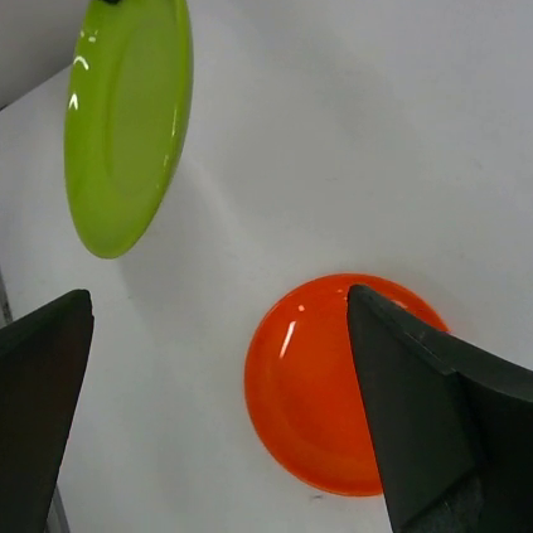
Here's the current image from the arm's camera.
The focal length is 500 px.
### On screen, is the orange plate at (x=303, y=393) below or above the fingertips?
Below

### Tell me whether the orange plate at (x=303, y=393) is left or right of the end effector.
Right

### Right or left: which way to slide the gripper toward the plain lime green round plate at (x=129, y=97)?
Left

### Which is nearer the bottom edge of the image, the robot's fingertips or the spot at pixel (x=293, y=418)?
The spot at pixel (x=293, y=418)

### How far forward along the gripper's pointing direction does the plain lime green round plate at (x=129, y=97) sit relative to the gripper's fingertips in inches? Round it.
About 6 inches

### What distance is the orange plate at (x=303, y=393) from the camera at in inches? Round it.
About 14 inches

